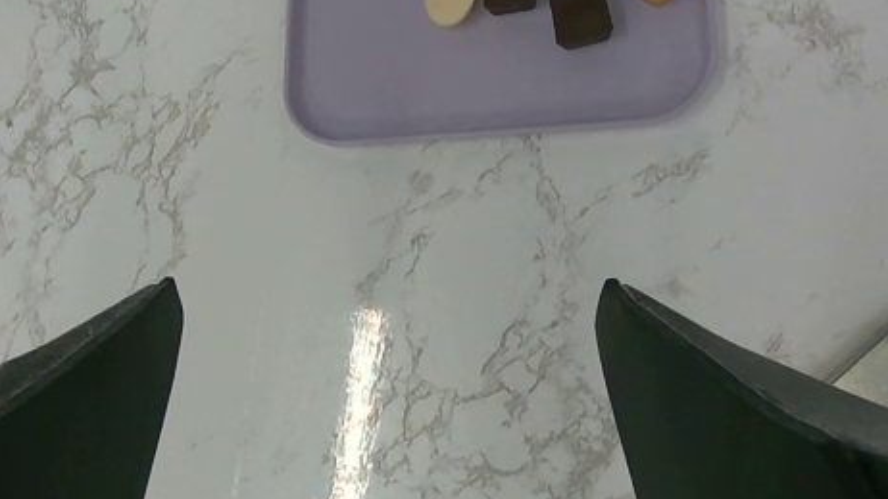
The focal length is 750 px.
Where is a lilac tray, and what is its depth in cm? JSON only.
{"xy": [379, 73], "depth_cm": 40.9}
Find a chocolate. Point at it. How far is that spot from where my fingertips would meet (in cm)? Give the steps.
Where the fingertips would meet: at (385, 304), depth ≈ 14.9 cm
Chocolate: at (579, 10), depth ≈ 36.4 cm
Forward = object depth − fingertip depth = 36.4 − 14.9 = 21.5 cm
Right of the fingertips ≈ 9.2 cm
Down from the fingertips ≈ -11.3 cm
Distance = √(forward² + right² + down²) = √(21.5² + 9.2² + (-11.3)²) = 26.0 cm
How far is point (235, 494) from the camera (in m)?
0.39
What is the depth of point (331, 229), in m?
0.40
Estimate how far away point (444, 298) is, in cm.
37.8
